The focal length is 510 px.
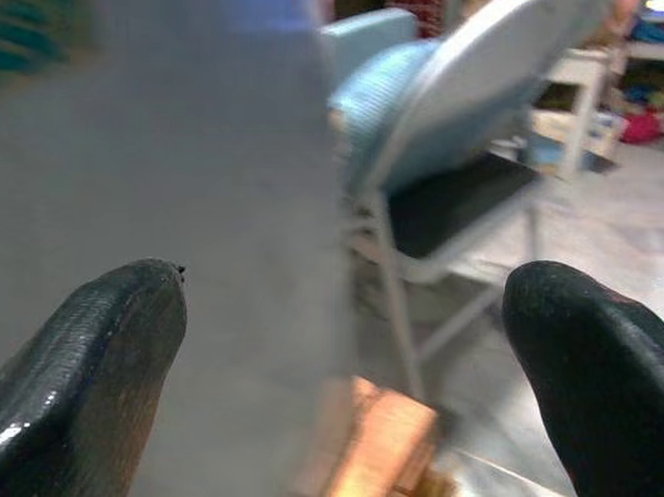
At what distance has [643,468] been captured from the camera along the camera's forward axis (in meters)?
0.066

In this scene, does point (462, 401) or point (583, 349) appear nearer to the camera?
point (583, 349)

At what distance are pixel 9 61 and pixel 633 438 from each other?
9.24 inches

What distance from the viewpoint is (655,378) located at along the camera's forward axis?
2.52 inches

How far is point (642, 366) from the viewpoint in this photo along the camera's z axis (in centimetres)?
6.6

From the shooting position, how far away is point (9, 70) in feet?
0.652

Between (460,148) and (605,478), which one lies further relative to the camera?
(460,148)

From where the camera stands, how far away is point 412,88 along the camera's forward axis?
1.926 ft

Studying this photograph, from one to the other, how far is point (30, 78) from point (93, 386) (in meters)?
0.195

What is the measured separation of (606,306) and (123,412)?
70 mm

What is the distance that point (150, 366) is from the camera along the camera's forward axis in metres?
0.082

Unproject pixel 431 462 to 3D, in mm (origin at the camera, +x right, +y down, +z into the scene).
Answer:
(174, 377, 894)

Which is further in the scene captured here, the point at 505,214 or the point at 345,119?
the point at 505,214

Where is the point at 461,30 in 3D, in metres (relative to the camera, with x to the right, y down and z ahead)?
(0.138, -0.233, 0.552)

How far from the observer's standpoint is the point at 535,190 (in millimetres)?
903

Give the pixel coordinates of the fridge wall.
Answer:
(162, 182)

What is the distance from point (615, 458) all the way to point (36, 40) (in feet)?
0.786

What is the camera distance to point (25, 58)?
0.667 feet
